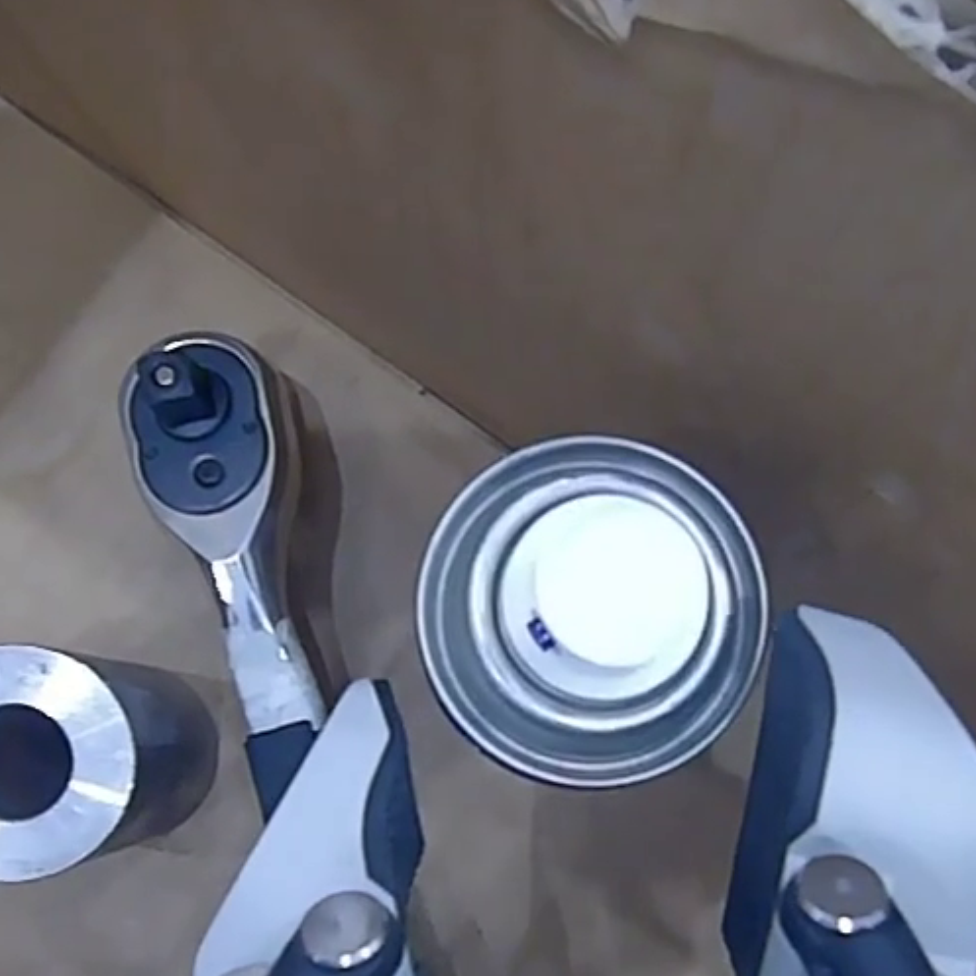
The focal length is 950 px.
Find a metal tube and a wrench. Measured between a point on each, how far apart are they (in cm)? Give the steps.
Metal tube: at (18, 764), depth ≈ 15.8 cm
Wrench: at (195, 438), depth ≈ 18.1 cm
Difference across the image ≈ 6.2 cm
Depth difference = 18.1 - 15.8 = 2.3 cm
Total distance = sqrt(difference across the image^2 + depth difference^2) = sqrt(6.2^2 + 2.3^2) = 6.6 cm
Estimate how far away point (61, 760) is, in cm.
15.8
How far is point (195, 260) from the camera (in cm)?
20.7
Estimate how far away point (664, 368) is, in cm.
13.1
